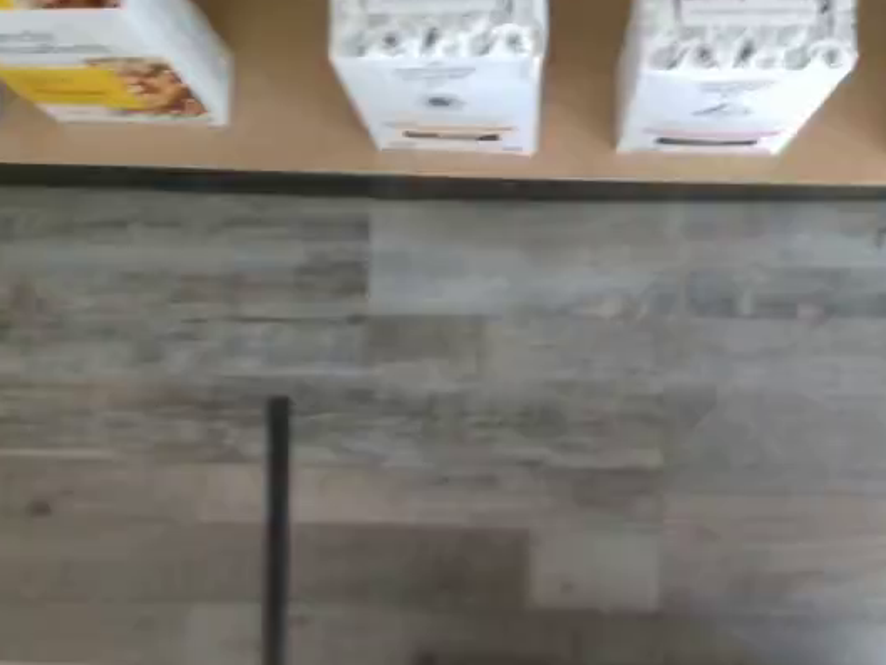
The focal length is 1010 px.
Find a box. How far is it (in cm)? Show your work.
Position in the image: (436, 56)
Endpoints: (334, 65), (541, 65)
Size in the image = 541 - 334 = 207 px
Physical size ~ 12.3 cm
Depth = focal length * physical size / size in the image = 1010 * 12.3 / 207 = 60.0 cm
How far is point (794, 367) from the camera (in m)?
0.818
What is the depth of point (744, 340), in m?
0.822
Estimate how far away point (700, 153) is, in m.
0.749
